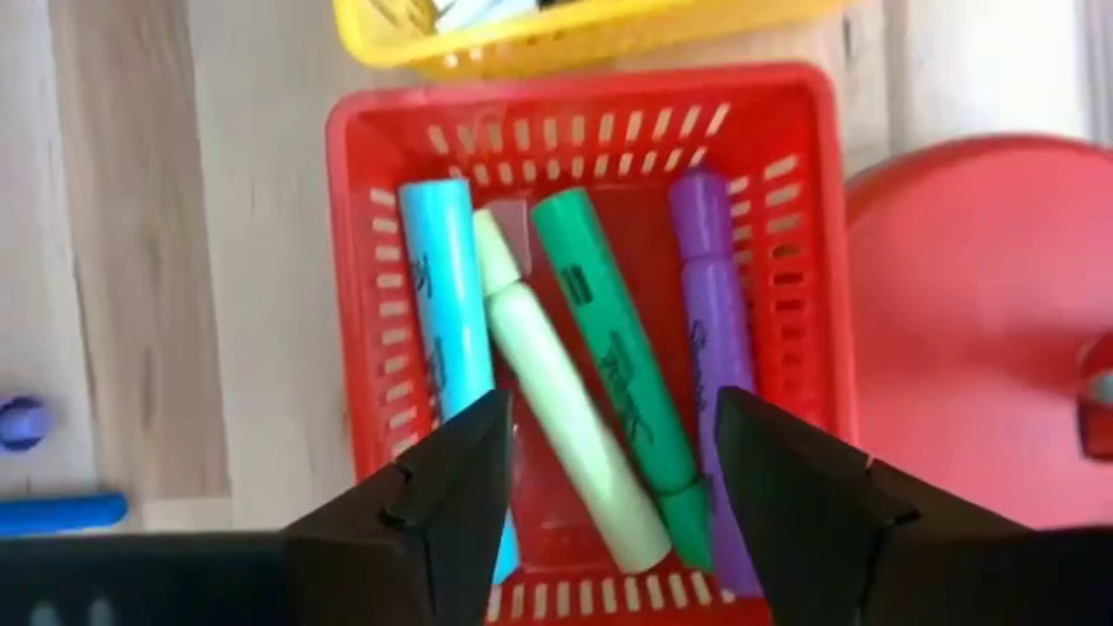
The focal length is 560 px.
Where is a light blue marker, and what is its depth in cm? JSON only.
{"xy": [442, 298], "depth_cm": 14.8}
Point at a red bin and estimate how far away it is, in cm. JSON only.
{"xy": [574, 87], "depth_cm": 12.3}
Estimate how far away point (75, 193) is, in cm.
17.9
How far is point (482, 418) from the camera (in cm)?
9.0
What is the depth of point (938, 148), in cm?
16.5
